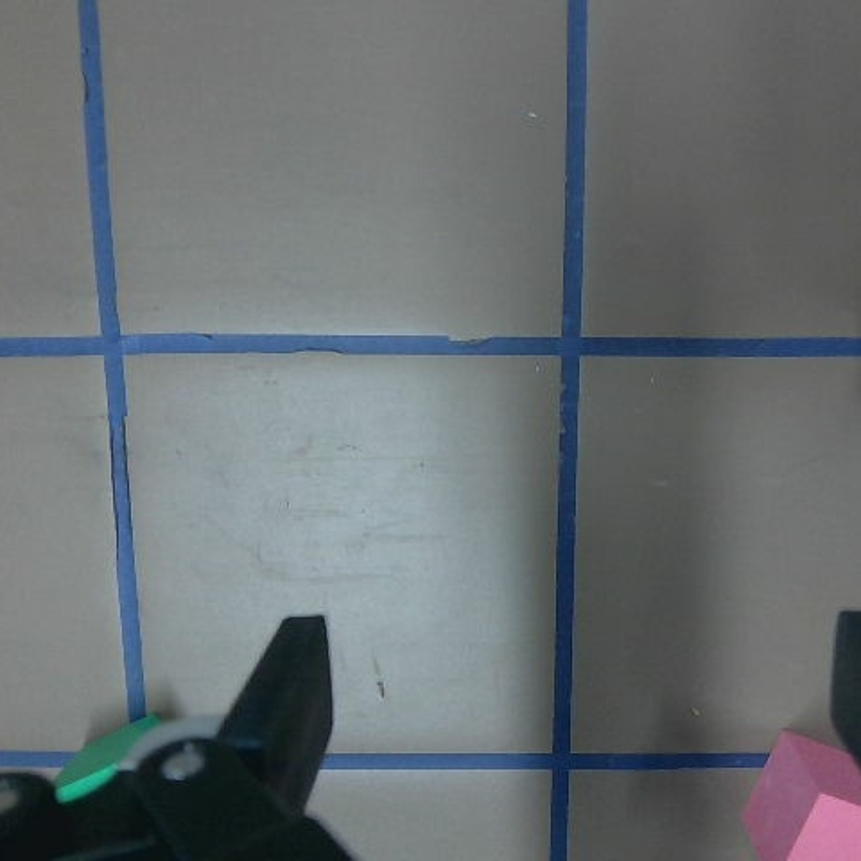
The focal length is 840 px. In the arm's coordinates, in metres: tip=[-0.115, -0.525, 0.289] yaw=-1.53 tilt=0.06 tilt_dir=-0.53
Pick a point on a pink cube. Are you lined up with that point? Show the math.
Pink cube: pixel (815, 808)
Going straight down, the gripper lands at: (536, 417)
Error right in the picture ≈ 0.137 m
Error up in the picture ≈ -0.194 m
Picture right, in the arm's axes = (cos(yaw), sin(yaw)) = (cos(-1.53), sin(-1.53)) = (0.041, -0.999)
Picture up, in the arm's axes = (-sin(yaw), cos(yaw)) = (0.999, 0.041)
Move = error right * picture right + error up * picture up = 0.137 * (0.041, -0.999) + (-0.194) * (0.999, 0.041) = (-0.188, -0.145) m
New position = tip + move = (-0.115, -0.525) + (-0.188, -0.145) = (-0.303, -0.670) m
Length of the move = sqrt((-0.188)^2 + (-0.145)^2) = 0.237 m
Lined up (within 0.02 m)? 0.237 >= 0.02, so no
